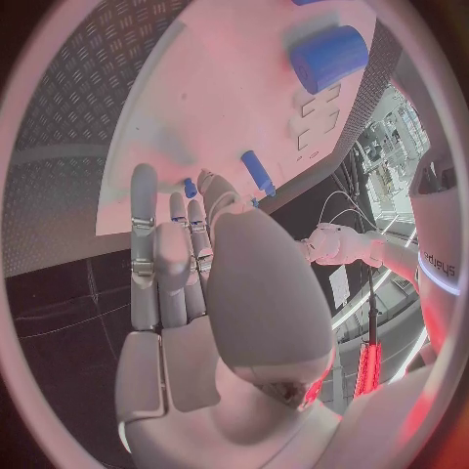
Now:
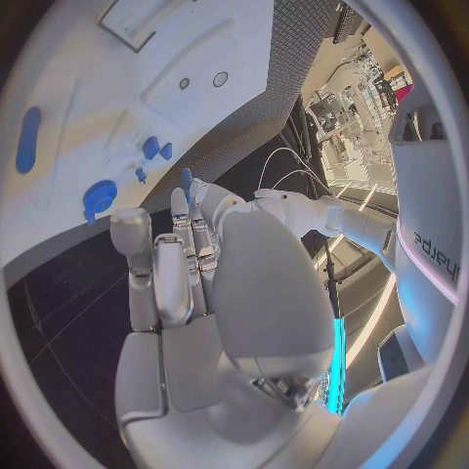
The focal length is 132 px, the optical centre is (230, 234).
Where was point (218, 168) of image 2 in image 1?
[284, 202]
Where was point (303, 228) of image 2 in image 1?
[352, 256]
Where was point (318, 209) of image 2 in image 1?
[364, 241]
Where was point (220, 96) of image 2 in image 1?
[309, 162]
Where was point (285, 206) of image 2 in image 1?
[341, 238]
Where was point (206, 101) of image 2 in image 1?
[302, 165]
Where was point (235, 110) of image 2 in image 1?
[312, 167]
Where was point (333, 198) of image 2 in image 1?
[377, 233]
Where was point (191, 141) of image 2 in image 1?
[283, 185]
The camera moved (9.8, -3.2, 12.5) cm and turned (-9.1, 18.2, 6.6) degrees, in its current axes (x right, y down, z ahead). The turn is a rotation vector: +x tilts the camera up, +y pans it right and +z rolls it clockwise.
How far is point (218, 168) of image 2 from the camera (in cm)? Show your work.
Same point in image 1: (284, 202)
Lens distortion: too large to triangulate
Depth ≈ 51.8 cm
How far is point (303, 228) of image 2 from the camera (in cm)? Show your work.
Same point in image 1: (352, 256)
Lens distortion: too large to triangulate
Depth ≈ 31.7 cm
